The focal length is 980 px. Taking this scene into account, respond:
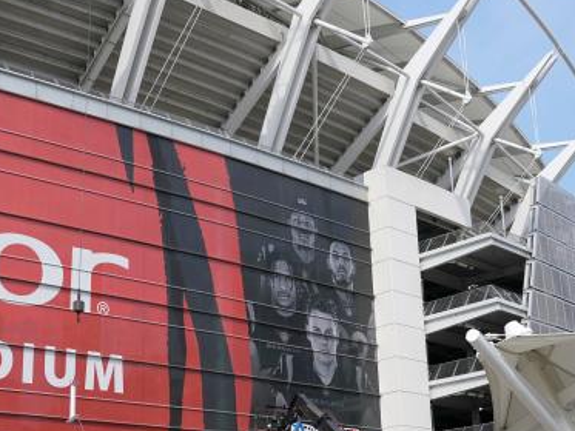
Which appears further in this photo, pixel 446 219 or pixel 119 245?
pixel 446 219

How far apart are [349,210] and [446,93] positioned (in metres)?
8.84

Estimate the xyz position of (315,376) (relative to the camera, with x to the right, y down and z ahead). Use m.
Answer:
(1.21, 7.02, 42.53)

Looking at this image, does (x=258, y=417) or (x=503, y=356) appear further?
(x=258, y=417)

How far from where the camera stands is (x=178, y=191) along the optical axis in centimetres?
3983

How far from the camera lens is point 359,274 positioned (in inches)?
1844

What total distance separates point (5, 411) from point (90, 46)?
1726 centimetres

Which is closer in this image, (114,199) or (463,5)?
(114,199)

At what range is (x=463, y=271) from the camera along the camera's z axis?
56.7 meters

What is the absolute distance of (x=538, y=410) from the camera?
20836mm

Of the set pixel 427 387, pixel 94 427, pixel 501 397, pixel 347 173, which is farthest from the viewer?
pixel 347 173

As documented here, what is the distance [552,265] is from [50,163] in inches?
1190

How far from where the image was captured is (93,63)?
42909 mm

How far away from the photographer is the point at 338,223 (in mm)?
46615

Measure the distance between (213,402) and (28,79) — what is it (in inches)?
558

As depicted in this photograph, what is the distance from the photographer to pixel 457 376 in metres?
47.5

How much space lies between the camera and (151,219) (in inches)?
1517

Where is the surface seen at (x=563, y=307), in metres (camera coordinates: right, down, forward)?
(15.45, 5.14, 54.49)

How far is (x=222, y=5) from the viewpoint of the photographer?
1710 inches

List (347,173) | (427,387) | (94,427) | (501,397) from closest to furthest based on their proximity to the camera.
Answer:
1. (501,397)
2. (94,427)
3. (427,387)
4. (347,173)

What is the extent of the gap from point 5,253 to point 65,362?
14.2 feet

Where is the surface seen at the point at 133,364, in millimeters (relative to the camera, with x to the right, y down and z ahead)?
(-5667, 5482, 36123)

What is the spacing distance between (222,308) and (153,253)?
151 inches
